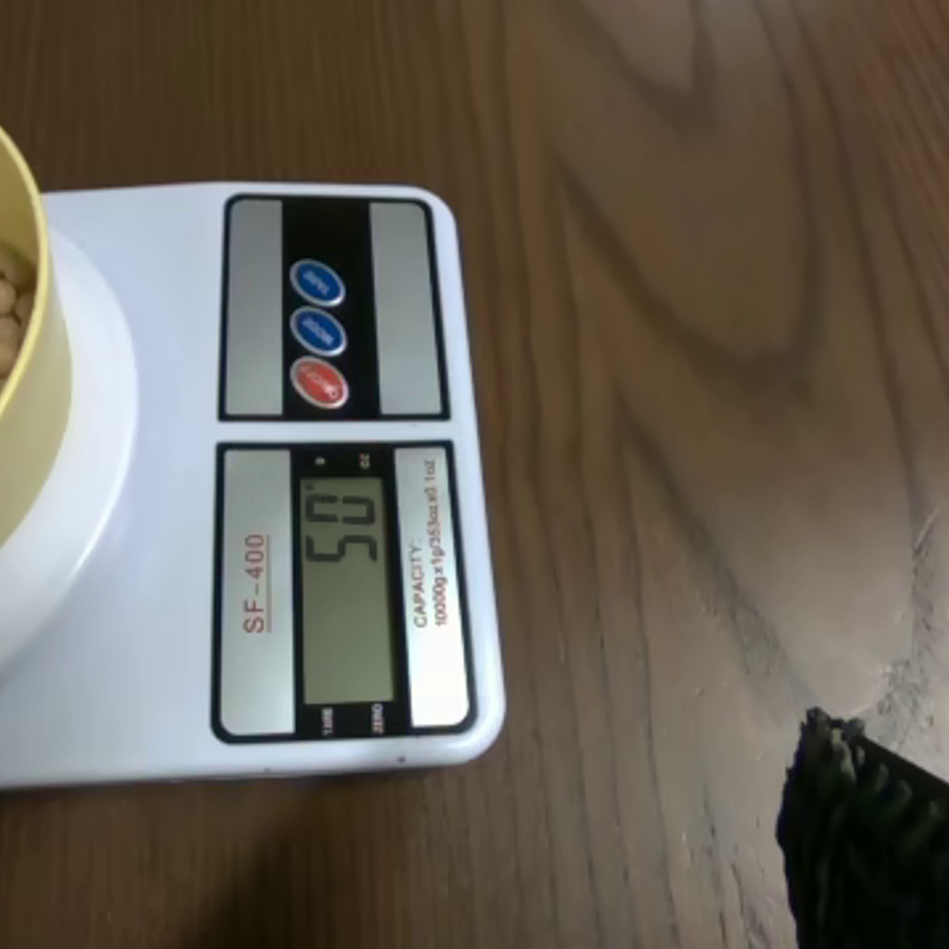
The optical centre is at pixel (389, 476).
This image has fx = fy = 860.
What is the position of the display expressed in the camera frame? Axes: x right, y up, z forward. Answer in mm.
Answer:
(-9, -42, 184)
